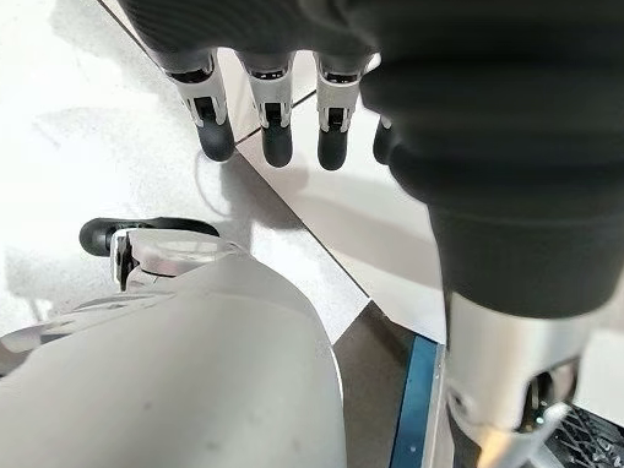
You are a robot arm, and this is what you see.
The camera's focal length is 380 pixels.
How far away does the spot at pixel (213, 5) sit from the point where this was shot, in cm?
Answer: 7.7 centimetres
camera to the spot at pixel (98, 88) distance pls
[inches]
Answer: 23.6 inches
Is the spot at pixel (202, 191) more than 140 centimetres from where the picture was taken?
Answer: no
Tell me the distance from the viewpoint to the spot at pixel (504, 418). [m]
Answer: 0.093 metres
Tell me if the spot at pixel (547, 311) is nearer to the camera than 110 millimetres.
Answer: yes
